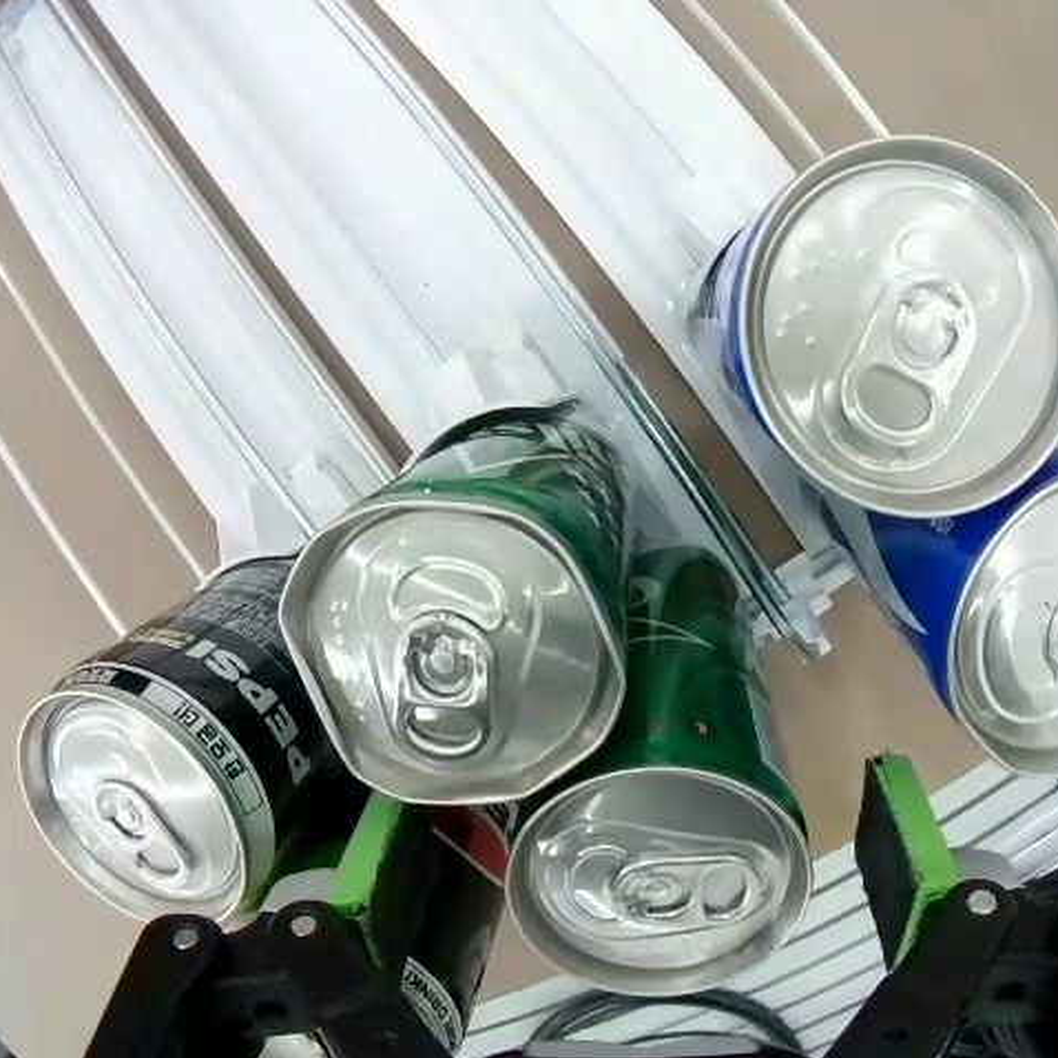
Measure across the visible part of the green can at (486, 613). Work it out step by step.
True size: about 4.9 cm
Endpoints: (392, 483), (588, 753)
Apparent size = sqrt((588 - 392)^2 + (753 - 483)^2) = 334 px
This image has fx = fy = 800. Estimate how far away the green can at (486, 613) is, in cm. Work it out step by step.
Distance = focal length * true size / apparent size = 800 * 4.9 / 334 = 11.7 cm
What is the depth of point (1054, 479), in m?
0.096
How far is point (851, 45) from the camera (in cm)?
19.9
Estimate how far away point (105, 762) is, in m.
0.130
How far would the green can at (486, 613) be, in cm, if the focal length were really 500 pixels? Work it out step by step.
Distance = focal length * true size / apparent size = 500 * 4.9 / 334 = 7.3 cm
